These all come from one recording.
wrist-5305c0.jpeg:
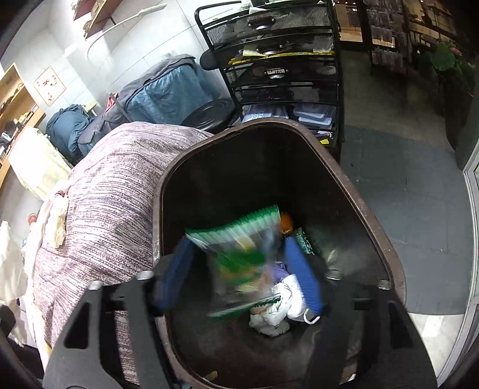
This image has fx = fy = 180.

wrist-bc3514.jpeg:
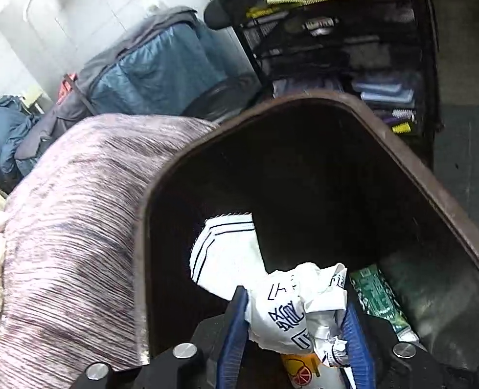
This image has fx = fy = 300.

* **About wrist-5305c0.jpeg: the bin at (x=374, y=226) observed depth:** 11.9cm
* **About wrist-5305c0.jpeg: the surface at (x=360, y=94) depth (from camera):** 123.5cm
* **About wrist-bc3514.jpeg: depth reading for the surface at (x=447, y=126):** 94.2cm
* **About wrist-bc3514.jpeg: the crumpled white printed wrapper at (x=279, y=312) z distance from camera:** 10.1cm
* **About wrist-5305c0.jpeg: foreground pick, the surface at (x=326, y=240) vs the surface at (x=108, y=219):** The surface at (x=108, y=219)
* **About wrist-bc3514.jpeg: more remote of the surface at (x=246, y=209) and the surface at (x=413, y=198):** The surface at (x=246, y=209)
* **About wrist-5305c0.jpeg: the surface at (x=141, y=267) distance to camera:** 16.5cm
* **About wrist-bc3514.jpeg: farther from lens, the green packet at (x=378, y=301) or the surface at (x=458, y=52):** The surface at (x=458, y=52)
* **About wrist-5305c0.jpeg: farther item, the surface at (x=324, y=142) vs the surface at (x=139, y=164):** The surface at (x=324, y=142)
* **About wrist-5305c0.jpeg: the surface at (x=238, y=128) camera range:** 24.1cm
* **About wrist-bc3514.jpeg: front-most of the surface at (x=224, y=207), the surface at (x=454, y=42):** The surface at (x=224, y=207)
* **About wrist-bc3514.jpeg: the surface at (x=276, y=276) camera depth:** 11.4cm
